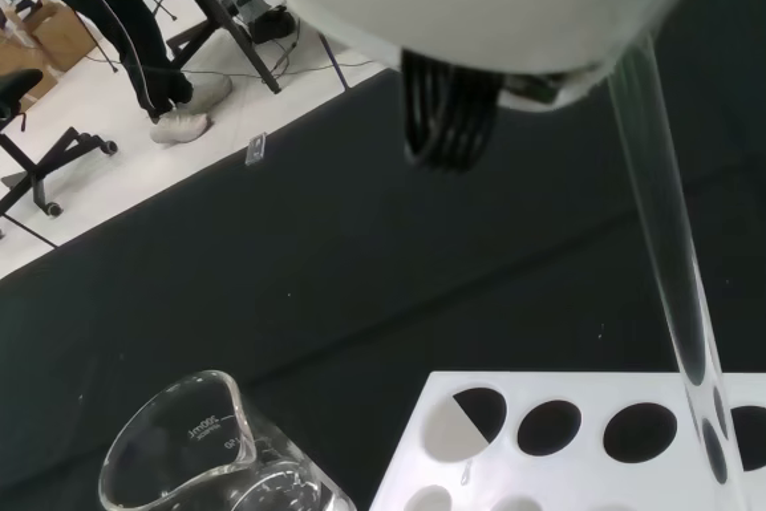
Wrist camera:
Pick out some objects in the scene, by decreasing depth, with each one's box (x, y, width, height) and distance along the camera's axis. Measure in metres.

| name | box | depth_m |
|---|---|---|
| cardboard box | [0, 33, 57, 78] | 4.993 |
| black office chair | [0, 69, 118, 147] | 3.663 |

